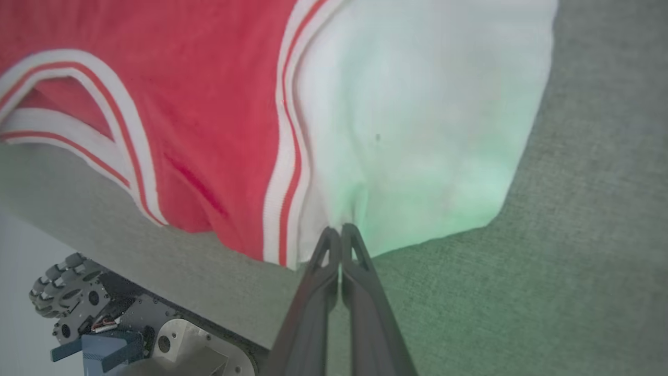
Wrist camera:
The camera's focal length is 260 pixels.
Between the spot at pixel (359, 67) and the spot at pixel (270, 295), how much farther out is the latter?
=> 39 millimeters.
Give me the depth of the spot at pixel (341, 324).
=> 123 millimeters.
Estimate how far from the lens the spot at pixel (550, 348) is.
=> 104 millimeters.
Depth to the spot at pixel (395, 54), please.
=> 97 millimeters.
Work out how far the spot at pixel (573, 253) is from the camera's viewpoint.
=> 99 millimeters.
